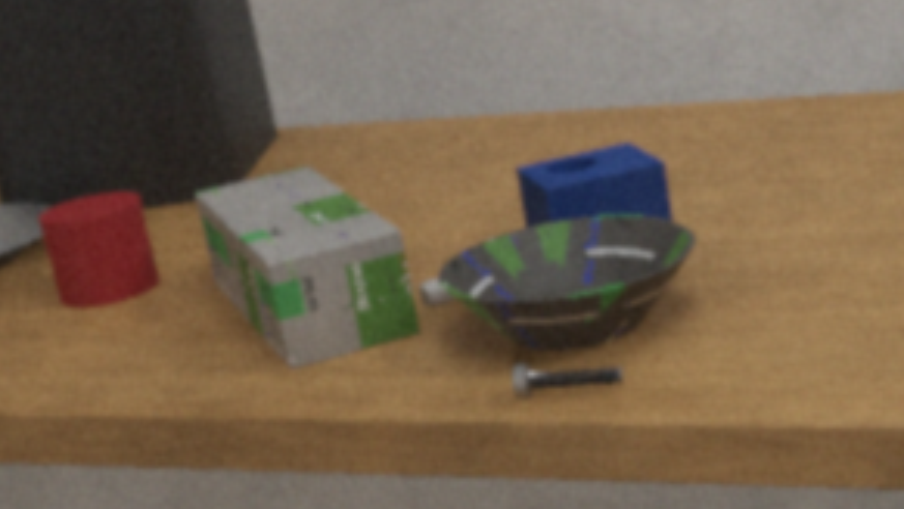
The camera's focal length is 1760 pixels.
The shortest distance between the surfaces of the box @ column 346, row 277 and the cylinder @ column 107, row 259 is 4.0 cm.
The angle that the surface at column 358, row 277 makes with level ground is 90 deg.
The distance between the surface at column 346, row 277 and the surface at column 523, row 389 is 13.6 cm.
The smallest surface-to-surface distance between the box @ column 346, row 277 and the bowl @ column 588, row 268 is 1.9 cm.
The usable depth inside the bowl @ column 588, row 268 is 2.7 cm.
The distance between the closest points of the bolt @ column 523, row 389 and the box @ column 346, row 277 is 11.2 cm.
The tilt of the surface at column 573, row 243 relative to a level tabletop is 50 deg.
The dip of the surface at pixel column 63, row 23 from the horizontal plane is 90 deg.
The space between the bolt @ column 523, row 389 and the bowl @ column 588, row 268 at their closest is 3.1 cm.
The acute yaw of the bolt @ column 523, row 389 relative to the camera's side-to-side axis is 15 deg.
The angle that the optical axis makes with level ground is 16 deg.
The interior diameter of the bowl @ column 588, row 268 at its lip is 11.9 cm.
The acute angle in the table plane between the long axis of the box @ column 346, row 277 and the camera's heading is 16 deg.
